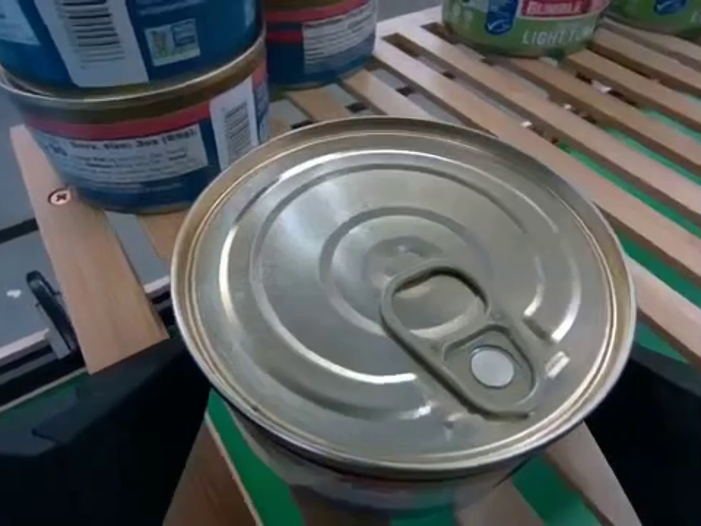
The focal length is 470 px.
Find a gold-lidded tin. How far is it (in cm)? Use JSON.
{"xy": [139, 143], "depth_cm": 13.9}
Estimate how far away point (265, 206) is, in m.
0.09
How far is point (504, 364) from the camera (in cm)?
7.5
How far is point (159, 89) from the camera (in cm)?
13.1
